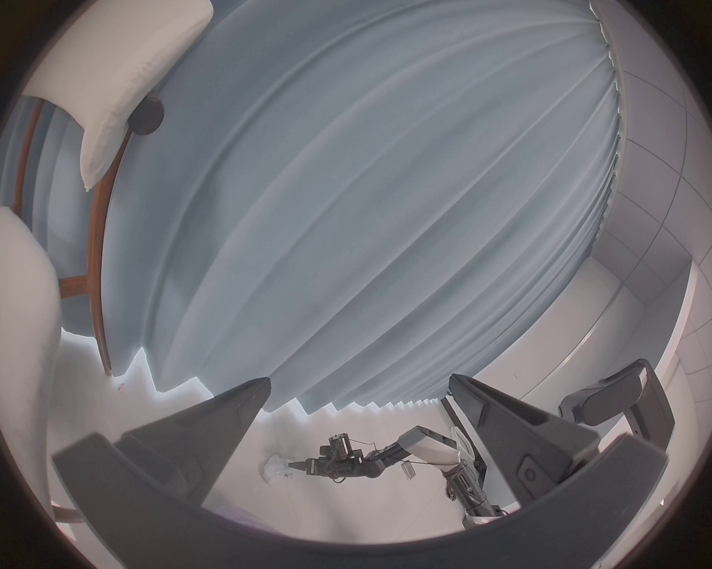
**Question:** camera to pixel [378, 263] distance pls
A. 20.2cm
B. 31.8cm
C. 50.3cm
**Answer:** B.

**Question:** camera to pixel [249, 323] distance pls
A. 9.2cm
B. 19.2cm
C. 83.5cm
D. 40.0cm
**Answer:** D.

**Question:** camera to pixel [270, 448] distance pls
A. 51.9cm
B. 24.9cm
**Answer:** A.

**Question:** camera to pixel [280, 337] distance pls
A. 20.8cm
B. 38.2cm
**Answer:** B.

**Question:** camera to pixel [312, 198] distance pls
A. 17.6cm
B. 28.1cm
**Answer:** B.

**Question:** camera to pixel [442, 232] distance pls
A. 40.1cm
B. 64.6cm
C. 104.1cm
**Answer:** A.

